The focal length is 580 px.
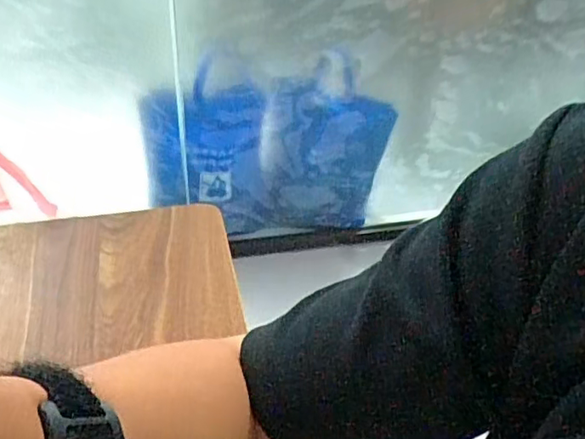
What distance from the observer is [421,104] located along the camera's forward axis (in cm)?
137.7

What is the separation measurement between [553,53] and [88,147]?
1118 mm

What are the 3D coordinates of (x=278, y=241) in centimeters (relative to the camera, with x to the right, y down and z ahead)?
(-3.9, 5.9, 157.0)

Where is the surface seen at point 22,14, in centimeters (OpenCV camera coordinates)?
(-49.9, -38.0, 103.8)

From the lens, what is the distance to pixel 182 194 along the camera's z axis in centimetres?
138.7

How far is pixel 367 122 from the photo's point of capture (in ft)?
4.577

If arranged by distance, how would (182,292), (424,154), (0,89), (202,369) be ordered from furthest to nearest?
(424,154) > (0,89) > (182,292) > (202,369)

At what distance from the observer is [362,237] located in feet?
5.342

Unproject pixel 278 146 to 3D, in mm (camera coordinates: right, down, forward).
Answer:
(-34, -173, 1373)

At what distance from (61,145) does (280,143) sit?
538mm

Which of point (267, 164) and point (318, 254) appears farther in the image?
point (318, 254)

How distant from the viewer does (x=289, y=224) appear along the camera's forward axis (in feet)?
5.075

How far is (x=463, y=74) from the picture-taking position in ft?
4.288

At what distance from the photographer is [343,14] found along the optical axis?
3.836 ft

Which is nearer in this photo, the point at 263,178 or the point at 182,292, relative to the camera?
the point at 182,292

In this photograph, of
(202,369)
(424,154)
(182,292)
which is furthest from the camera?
(424,154)

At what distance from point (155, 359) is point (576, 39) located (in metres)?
1.396

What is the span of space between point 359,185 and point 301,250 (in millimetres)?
230

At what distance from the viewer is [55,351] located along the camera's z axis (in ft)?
1.497

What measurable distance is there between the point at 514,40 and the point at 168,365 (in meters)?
1.259

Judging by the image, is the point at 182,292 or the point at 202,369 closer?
the point at 202,369

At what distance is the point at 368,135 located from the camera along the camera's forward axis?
1.425 metres

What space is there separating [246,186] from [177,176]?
174mm
